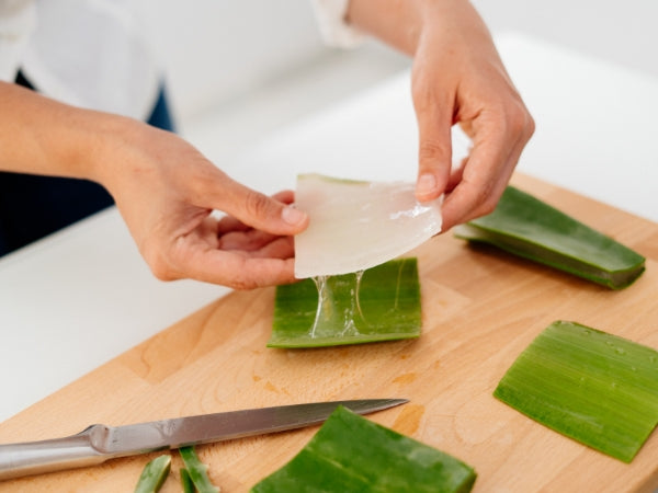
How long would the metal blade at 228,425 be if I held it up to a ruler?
I'd say 15.4 cm.
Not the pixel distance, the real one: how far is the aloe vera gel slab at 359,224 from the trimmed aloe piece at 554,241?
Approximately 11.4 cm.
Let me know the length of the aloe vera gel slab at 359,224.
Somewhere around 7.9 cm.
